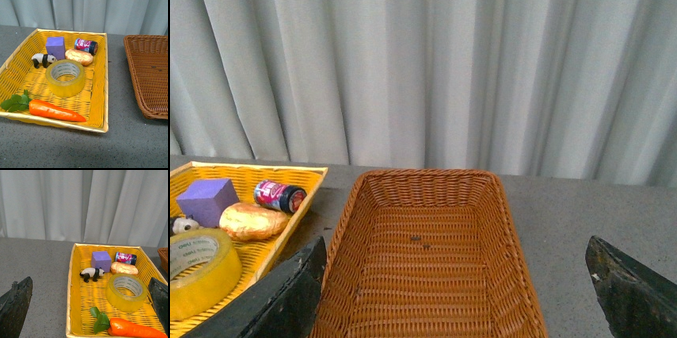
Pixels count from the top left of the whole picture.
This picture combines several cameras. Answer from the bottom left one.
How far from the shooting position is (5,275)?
485 millimetres

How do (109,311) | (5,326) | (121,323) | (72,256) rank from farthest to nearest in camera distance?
(72,256), (109,311), (121,323), (5,326)

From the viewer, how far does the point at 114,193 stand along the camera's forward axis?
61.5 centimetres

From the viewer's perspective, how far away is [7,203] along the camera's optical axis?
0.631 m

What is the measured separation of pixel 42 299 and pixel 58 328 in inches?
4.12

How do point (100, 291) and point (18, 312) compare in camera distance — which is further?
point (100, 291)

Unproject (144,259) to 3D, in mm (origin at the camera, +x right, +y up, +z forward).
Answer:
(229, -21, 543)

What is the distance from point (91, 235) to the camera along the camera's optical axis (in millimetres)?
713

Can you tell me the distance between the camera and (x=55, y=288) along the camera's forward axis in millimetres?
454

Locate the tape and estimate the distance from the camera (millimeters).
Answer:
[126, 291], 467 millimeters

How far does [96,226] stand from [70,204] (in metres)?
0.162

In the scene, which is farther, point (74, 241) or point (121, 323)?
point (74, 241)

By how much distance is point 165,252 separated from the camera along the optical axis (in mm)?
611

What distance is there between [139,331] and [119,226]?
1.570 feet

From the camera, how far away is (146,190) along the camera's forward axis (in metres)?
0.614

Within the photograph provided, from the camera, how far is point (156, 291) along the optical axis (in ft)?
0.304

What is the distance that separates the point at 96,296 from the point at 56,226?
0.420 metres

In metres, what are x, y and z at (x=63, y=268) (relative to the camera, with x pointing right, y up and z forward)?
(-0.079, -0.058, 0.542)
